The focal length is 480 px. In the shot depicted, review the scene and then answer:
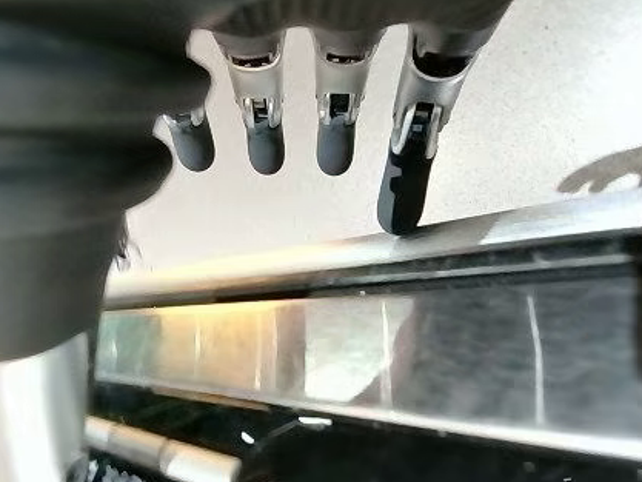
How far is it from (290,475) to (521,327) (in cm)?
7.6

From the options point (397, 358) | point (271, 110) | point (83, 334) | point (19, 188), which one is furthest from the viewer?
point (271, 110)

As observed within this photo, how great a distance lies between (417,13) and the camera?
9.2 centimetres

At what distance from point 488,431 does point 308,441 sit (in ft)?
0.158

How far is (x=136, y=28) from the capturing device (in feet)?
0.193

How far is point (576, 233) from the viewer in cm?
11.2

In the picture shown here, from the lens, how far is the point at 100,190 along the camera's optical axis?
64 mm

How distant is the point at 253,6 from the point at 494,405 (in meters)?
0.090

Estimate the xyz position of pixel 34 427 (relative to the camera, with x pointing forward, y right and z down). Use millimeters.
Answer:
(91, -59, 38)

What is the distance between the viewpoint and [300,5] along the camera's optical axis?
86 mm

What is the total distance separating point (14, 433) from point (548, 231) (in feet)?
0.400

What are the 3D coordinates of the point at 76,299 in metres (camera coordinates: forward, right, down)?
(0.079, -0.042, 0.010)

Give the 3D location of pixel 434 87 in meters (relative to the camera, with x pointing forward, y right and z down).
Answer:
(0.133, 0.029, -0.039)

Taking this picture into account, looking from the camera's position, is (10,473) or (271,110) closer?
(10,473)

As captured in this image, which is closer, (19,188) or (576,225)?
(19,188)

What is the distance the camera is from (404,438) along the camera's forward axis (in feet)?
0.369

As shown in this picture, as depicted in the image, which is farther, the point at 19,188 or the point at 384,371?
the point at 384,371

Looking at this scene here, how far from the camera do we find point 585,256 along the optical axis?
11.2 cm

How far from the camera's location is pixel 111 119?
0.061 meters

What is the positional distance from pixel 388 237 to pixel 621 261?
0.056m

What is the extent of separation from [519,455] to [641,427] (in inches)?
0.86

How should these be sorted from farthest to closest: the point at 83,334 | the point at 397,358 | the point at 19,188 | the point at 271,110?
the point at 271,110 > the point at 397,358 > the point at 83,334 > the point at 19,188

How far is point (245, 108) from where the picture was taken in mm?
178
